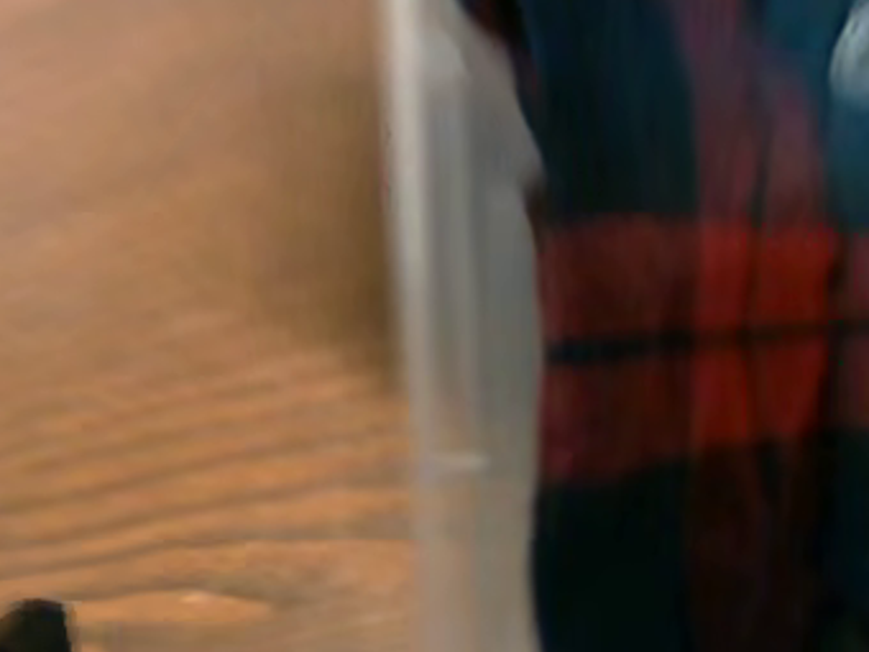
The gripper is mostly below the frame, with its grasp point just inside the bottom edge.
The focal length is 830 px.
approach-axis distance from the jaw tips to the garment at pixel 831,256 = 4.7 in.
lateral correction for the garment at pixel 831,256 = Right.
